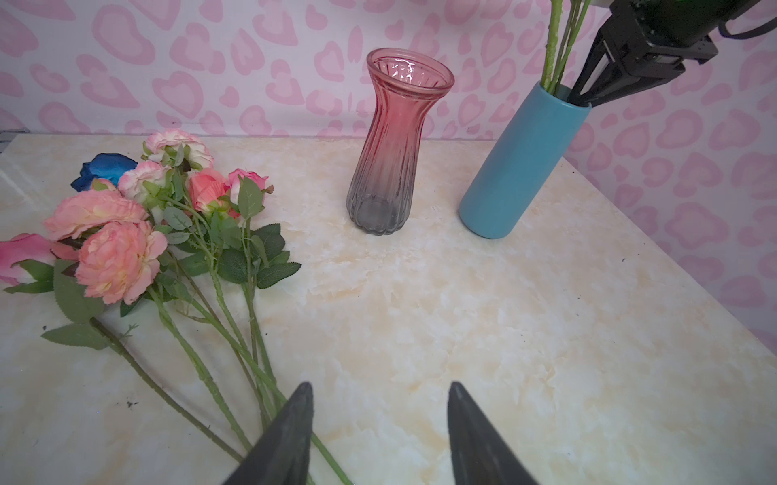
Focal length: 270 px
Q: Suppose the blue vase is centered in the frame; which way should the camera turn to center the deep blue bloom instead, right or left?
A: left
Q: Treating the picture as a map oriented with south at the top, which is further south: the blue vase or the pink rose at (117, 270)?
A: the blue vase
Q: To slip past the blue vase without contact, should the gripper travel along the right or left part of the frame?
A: left
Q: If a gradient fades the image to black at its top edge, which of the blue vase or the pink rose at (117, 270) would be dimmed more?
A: the blue vase
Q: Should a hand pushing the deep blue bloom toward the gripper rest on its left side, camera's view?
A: yes
